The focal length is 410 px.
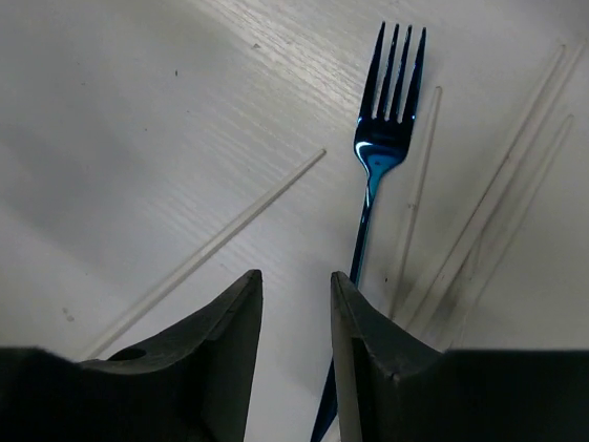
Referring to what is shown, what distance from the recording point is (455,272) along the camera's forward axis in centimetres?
18.3

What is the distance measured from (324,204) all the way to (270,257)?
0.125ft

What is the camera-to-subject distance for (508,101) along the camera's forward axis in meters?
0.165

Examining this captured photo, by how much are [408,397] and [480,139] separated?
15.6cm

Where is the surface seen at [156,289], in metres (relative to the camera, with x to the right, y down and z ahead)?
(-0.073, 0.036, 0.220)

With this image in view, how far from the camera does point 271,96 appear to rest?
0.613 ft

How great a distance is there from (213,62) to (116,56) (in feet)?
0.163

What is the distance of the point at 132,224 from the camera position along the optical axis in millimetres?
215

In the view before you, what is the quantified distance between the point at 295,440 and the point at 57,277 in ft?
0.523

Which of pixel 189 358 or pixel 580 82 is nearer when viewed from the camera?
pixel 189 358

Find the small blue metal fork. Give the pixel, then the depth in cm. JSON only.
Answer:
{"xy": [385, 137], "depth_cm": 17.8}

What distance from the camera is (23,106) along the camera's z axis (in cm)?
21.6

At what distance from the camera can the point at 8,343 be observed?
0.822 ft

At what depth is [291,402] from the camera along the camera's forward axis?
0.707 feet

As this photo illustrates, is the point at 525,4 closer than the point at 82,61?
Yes

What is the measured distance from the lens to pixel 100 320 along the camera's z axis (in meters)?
0.232

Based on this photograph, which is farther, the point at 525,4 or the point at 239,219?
the point at 239,219

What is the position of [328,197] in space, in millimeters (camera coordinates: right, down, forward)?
(16, -11, 190)
